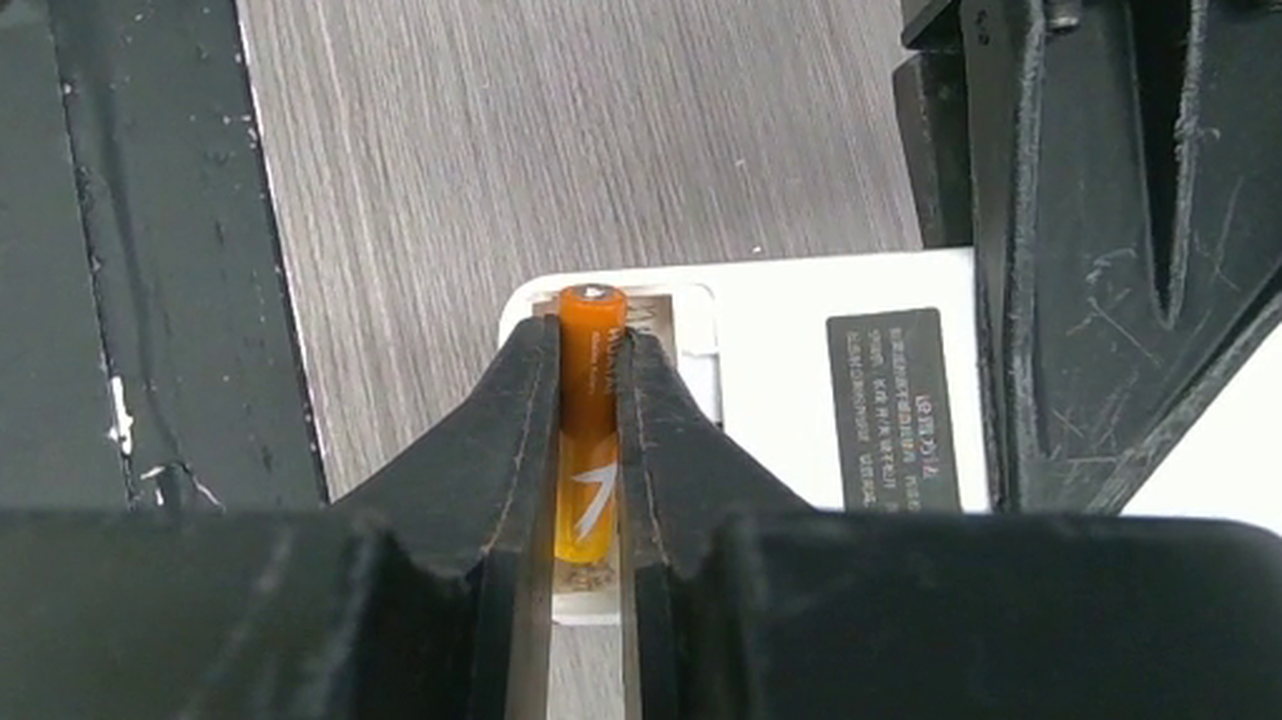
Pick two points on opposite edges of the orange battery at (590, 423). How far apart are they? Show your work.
Actual size ≈ 3.8 cm
Edge pixels: (589, 563), (592, 287)
Apparent size = √((592 − 589)² + (563 − 287)²) = 276 px
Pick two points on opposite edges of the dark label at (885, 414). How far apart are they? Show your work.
Actual size ≈ 1.6 cm
Edge pixels: (836, 420), (948, 408)
Apparent size = √((948 − 836)² + (420 − 408)²) = 113 px
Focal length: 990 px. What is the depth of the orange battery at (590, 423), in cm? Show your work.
Depth = focal length × actual size / apparent size = 990 × 3.8 / 276 = 13.6 cm
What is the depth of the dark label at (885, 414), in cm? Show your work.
Depth = focal length × actual size / apparent size = 990 × 1.6 / 113 = 14.0 cm
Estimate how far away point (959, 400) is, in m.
0.144
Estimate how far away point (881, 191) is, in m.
0.395
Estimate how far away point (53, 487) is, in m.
0.311
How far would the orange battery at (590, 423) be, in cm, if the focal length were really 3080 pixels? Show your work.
Depth = focal length × actual size / apparent size = 3080 × 3.8 / 276 = 42.4 cm
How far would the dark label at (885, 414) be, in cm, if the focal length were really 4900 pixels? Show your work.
Depth = focal length × actual size / apparent size = 4900 × 1.6 / 113 = 69.4 cm
